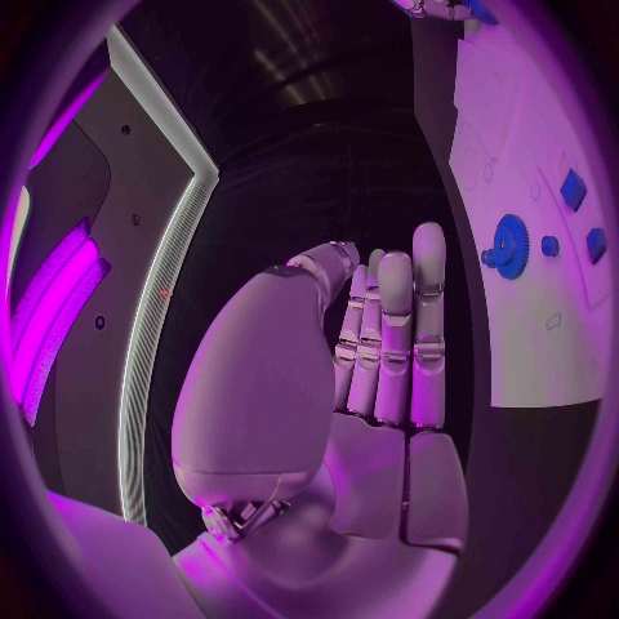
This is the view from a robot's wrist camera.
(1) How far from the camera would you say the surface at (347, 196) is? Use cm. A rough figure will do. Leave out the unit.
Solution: 85
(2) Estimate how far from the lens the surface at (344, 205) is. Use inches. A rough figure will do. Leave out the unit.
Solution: 33
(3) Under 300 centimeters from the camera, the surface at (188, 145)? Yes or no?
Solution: Yes.
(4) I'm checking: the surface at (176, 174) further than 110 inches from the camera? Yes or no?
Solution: No.
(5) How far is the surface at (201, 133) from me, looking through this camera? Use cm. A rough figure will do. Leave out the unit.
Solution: 135
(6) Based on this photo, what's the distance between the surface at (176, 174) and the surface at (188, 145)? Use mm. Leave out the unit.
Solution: 373
